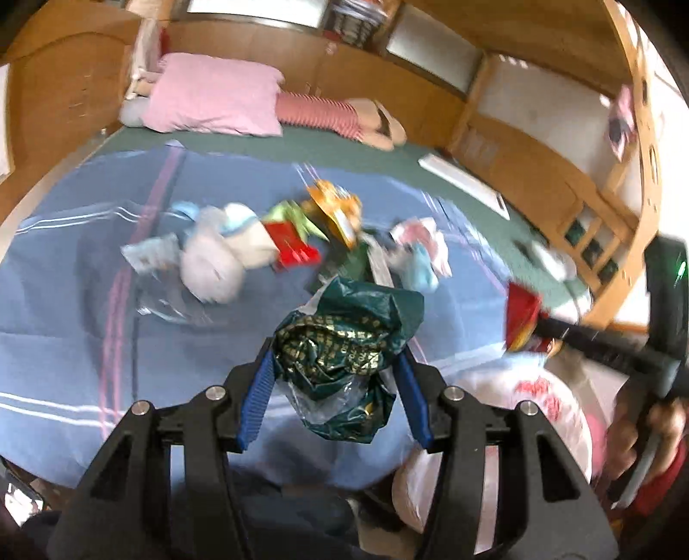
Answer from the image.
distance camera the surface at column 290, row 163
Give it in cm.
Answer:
64.0cm
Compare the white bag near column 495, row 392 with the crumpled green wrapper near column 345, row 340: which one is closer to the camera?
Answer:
the crumpled green wrapper
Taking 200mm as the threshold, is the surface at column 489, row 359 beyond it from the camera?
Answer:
yes
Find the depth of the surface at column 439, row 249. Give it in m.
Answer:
0.437m
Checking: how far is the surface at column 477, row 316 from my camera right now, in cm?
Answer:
40.7cm
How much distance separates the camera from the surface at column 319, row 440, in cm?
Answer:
20.9cm
